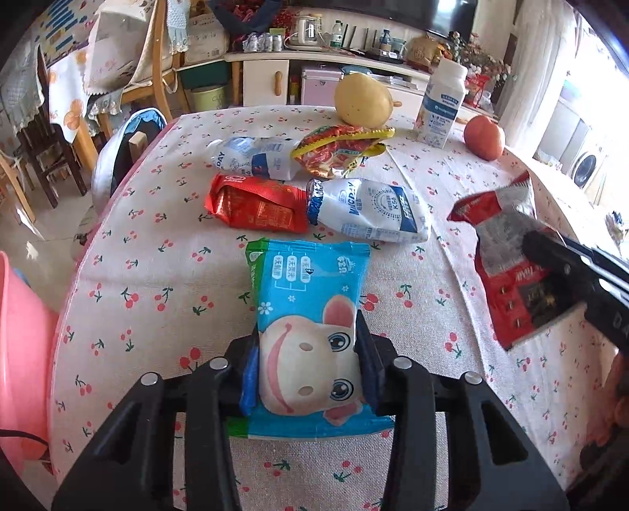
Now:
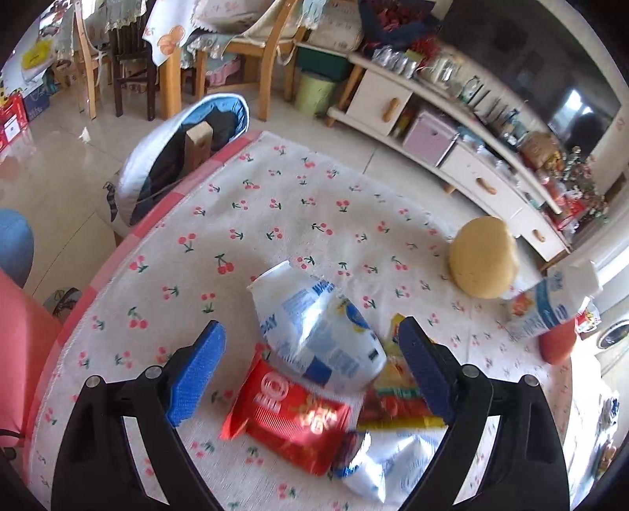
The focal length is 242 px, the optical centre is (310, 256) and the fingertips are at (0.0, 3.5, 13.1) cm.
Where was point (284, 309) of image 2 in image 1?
[226, 146]
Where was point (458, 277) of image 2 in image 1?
[348, 118]
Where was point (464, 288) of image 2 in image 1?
[356, 123]
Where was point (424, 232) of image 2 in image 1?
[315, 113]
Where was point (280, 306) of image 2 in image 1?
[223, 147]
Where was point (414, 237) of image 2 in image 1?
[308, 117]
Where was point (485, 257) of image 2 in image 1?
[354, 93]
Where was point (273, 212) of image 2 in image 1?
[205, 138]
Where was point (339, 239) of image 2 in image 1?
[253, 131]
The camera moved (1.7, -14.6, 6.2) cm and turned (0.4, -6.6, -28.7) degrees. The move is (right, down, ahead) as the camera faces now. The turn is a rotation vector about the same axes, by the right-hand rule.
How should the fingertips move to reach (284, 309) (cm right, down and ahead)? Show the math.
Same point in image 1: (226, 146)
Lens distortion: too large to triangulate
Depth by eye ~ 13.6 cm
Right of the camera = (x - centre x) * depth / focal length = (284 - 310) * 13.6 / 242 = -1.5 cm
Down from the camera = (y - centre y) * depth / focal length = (309 - 256) * 13.6 / 242 = 3.0 cm
Offset = (right, down, depth) - fingertips = (-1.5, 3.0, 13.6) - (0.0, 3.5, 13.1) = (-1.5, -0.5, 0.5) cm
Would closing now pinch that exact spot? maybe
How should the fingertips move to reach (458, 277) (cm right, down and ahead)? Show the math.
Same point in image 1: (348, 118)
Lens distortion: too large to triangulate
Depth by eye ~ 20.7 cm
Right of the camera ~ 14.6 cm
Down from the camera ~ 2.0 cm
Offset = (right, down, depth) - fingertips = (14.6, 2.0, 20.7) - (0.0, 3.5, 13.1) = (14.6, -1.5, 7.6) cm
Would closing now pinch that exact spot? no
